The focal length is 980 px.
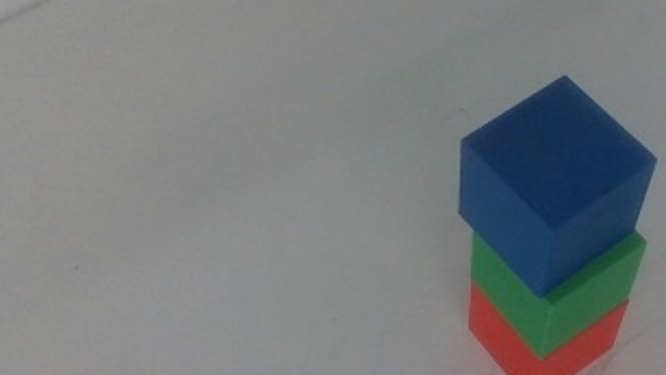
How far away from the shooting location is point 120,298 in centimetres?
51.1

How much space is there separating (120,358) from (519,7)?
33.1 centimetres

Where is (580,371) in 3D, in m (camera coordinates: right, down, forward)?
(0.118, 0.088, 0.457)

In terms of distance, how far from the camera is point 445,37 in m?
0.620

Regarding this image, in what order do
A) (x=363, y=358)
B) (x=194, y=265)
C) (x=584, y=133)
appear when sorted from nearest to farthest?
(x=584, y=133)
(x=363, y=358)
(x=194, y=265)

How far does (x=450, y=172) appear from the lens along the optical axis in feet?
1.792

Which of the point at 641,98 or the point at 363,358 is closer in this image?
the point at 363,358

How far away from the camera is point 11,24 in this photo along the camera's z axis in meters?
0.643

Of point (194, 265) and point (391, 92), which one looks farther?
point (391, 92)

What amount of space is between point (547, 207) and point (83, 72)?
14.41 inches

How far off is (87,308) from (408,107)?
21.3 cm

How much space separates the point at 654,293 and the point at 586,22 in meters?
0.209

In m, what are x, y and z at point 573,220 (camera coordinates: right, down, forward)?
(0.083, 0.011, 0.334)

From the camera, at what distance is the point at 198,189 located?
555 mm

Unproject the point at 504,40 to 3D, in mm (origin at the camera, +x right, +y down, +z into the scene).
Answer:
(107, -93, 616)

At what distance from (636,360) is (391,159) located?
0.181 meters

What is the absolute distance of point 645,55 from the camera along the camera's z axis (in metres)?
0.596

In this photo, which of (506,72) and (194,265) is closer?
(194,265)

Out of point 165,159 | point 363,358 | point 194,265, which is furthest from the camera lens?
point 165,159

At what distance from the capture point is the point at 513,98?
0.580 metres

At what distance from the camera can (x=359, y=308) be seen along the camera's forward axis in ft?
1.614

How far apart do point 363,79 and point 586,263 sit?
0.264 meters

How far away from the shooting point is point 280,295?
0.503 metres
